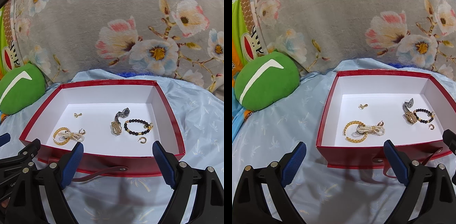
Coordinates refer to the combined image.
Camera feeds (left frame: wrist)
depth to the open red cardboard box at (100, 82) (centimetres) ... 33.3
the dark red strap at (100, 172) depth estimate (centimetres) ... 16.7
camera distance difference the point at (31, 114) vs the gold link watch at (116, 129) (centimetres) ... 11.1
